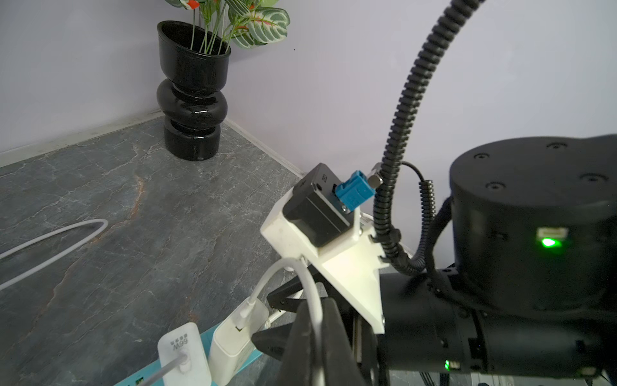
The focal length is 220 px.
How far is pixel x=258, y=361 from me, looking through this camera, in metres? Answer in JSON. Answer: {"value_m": 0.253}
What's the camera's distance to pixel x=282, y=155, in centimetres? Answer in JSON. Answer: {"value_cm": 53.6}
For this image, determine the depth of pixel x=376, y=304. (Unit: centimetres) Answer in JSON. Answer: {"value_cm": 11.6}
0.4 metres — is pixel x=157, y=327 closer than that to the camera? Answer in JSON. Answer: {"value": true}
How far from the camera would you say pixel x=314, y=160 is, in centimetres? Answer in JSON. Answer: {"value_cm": 51.6}
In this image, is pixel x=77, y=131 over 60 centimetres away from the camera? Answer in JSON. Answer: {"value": false}
